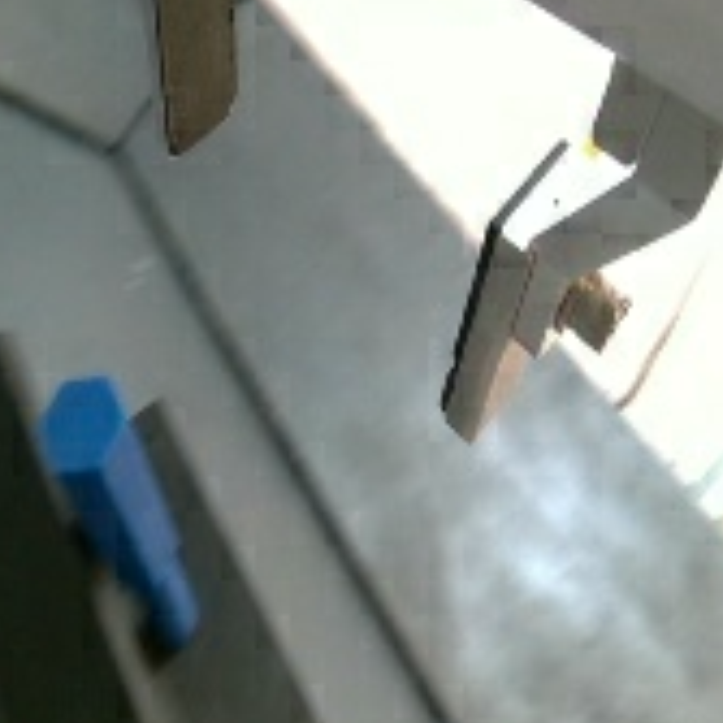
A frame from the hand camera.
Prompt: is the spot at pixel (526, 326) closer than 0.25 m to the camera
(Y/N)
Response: Y

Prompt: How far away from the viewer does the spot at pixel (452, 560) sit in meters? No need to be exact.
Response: about 0.40 m

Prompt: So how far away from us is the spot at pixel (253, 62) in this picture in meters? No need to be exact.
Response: about 0.59 m

